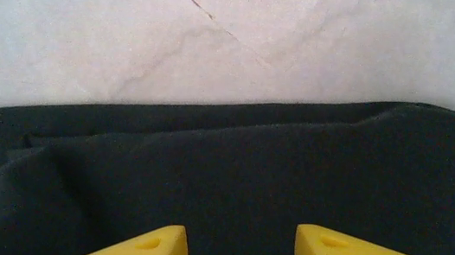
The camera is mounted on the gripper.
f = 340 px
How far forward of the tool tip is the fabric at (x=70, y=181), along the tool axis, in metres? around 0.061 metres
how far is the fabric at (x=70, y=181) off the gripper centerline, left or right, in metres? 0.079 metres left
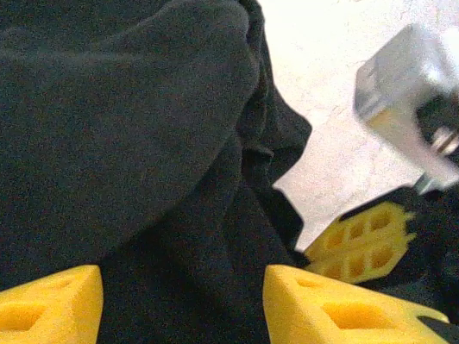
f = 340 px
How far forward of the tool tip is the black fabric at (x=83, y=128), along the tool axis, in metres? around 0.049 metres
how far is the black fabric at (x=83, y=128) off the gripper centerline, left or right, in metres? 0.037 metres left
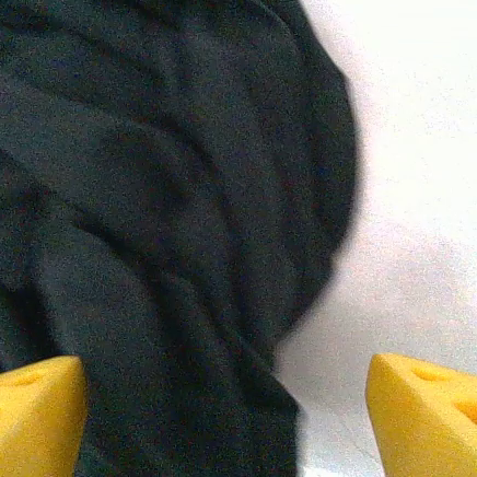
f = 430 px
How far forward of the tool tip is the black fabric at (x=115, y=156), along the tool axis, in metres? around 0.073 metres
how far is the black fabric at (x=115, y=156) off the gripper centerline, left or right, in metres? 0.037 metres left
